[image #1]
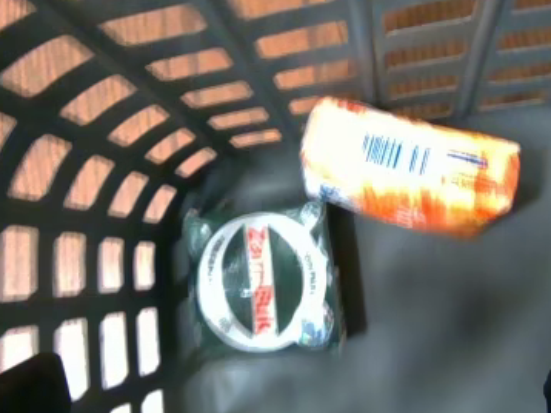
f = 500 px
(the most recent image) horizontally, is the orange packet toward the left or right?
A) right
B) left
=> A
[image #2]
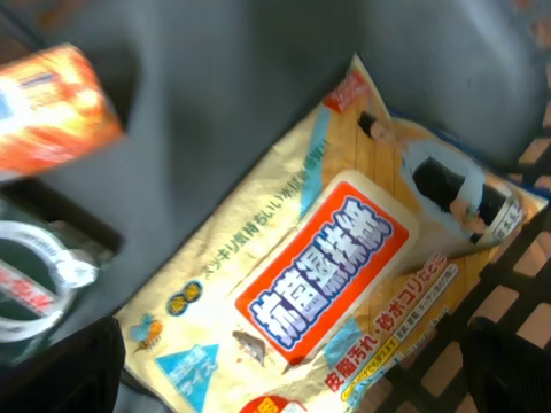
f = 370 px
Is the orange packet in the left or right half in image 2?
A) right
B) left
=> B
